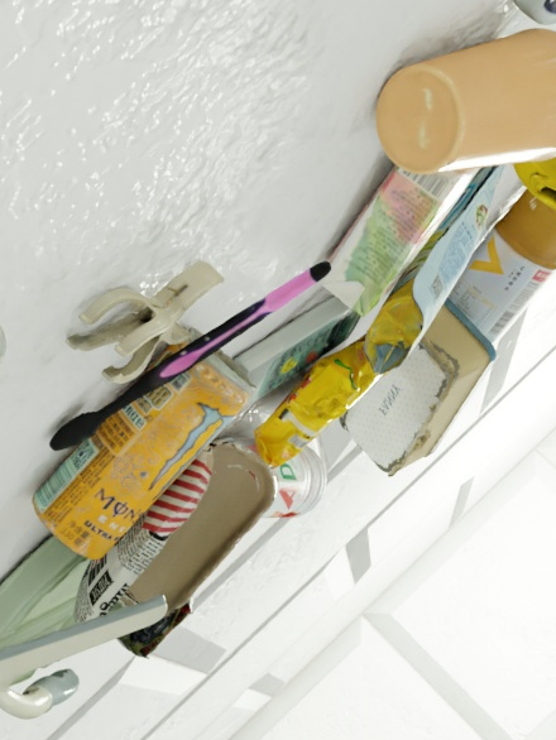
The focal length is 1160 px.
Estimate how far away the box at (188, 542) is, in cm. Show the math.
Opposite edges: (83, 621), (254, 453)
Actual size across the view ~ 15.8 cm
Size in pixels = sqrt((254 - 83)**2 + (621 - 453)**2) = 240 px
Depth = focal length * actual size / size in pixels = 1160 * 15.8 / 240 = 76.4 cm
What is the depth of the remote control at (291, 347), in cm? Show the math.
Opposite edges: (246, 379), (351, 309)
Actual size across the view ~ 9.2 cm
Size in pixels = sqrt((351 - 246)**2 + (379 - 309)**2) = 126 px
Depth = focal length * actual size / size in pixels = 1160 * 9.2 / 126 = 84.7 cm
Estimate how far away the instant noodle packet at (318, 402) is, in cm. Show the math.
Opposite edges: (367, 341), (256, 452)
Actual size across the view ~ 12.2 cm
Size in pixels = sqrt((367 - 256)**2 + (452 - 341)**2) = 157 px
Depth = focal length * actual size / size in pixels = 1160 * 12.2 / 157 = 90.1 cm
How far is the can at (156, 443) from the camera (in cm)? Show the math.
Opposite edges: (227, 360), (54, 537)
Actual size across the view ~ 14.9 cm
Size in pixels = sqrt((227 - 54)**2 + (537 - 360)**2) = 248 px
Depth = focal length * actual size / size in pixels = 1160 * 14.9 / 248 = 69.7 cm
